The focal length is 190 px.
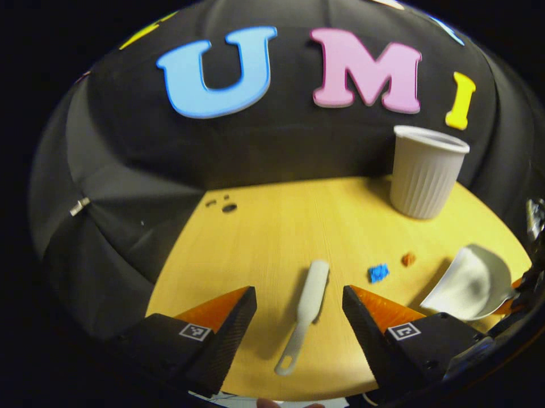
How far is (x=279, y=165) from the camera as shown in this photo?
52.9cm

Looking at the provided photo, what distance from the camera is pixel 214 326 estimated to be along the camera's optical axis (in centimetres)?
7.8

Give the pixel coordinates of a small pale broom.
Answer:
[304, 309]

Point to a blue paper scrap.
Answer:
(378, 273)

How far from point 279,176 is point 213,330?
51.6cm

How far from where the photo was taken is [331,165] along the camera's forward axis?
514 mm

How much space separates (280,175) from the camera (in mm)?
553

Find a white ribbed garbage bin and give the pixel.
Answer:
(426, 169)

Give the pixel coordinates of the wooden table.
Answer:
(272,237)

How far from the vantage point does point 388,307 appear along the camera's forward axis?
83mm

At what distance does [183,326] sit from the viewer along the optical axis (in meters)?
0.07

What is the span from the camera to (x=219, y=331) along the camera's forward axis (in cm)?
7.3

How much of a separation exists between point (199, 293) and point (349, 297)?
0.30m

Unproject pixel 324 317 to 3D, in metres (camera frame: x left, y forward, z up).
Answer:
(-0.074, 0.221, -0.201)

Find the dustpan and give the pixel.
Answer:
(471, 283)

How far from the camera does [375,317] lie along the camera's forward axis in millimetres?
76

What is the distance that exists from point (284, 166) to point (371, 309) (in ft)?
1.60

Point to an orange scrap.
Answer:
[408, 259]

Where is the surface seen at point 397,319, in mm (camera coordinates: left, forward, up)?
(-70, 66, -78)
